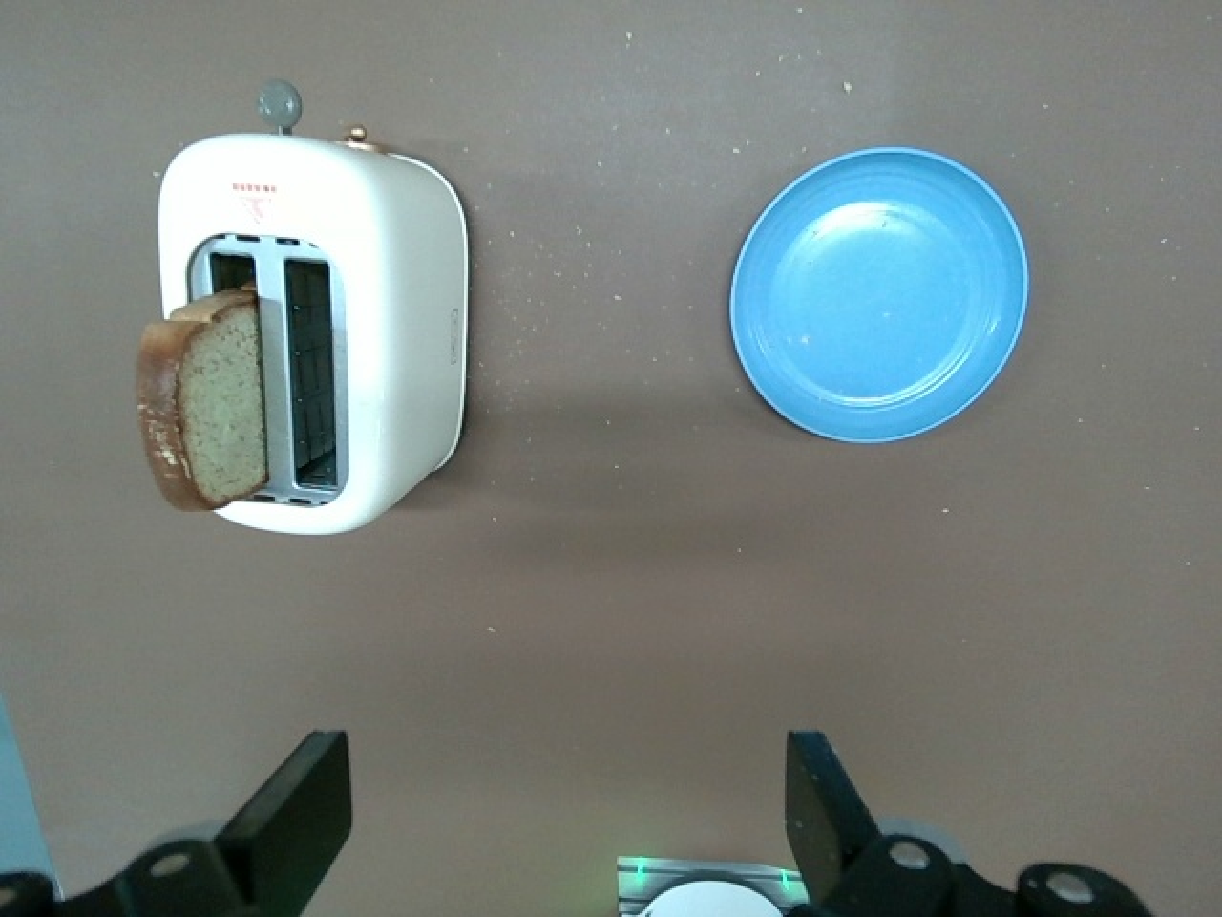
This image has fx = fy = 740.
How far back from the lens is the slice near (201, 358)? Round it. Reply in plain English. That's 35 centimeters.
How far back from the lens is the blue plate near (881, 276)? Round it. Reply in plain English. That's 51 centimeters.
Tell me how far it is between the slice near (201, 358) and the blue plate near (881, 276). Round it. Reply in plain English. Somewhere around 42 centimeters.
